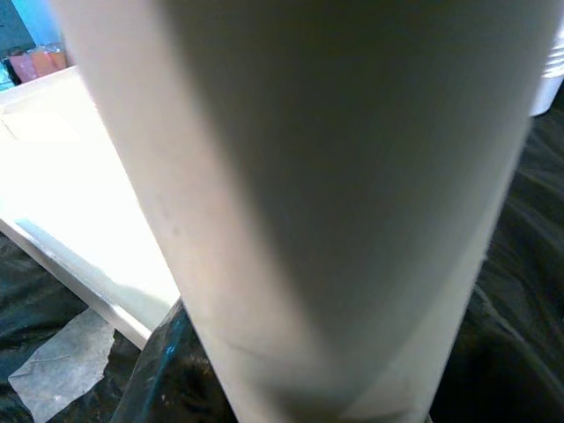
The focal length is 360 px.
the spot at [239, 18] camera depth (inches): 1
